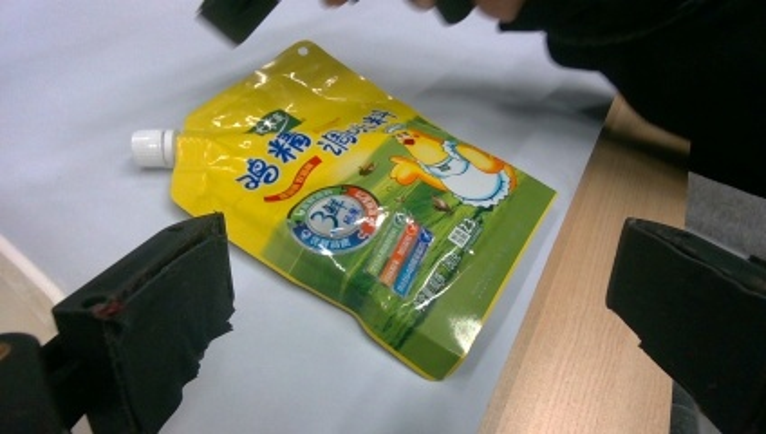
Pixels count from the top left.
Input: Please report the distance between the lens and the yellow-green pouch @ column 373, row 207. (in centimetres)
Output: 18.1 cm
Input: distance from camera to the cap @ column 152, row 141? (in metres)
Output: 0.203 m
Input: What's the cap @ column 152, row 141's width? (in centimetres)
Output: 2.1 cm
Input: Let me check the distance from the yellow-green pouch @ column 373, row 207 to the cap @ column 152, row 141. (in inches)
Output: 4.8 in
